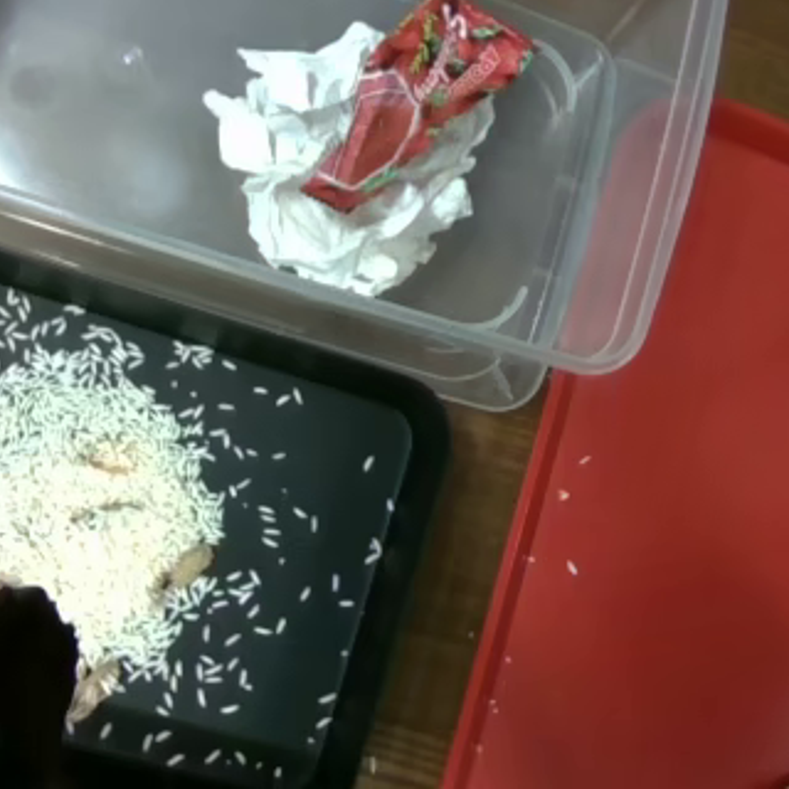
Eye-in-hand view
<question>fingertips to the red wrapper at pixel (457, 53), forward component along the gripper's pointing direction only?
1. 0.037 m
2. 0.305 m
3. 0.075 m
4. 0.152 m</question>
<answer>2</answer>
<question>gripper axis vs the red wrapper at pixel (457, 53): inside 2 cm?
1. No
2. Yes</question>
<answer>1</answer>
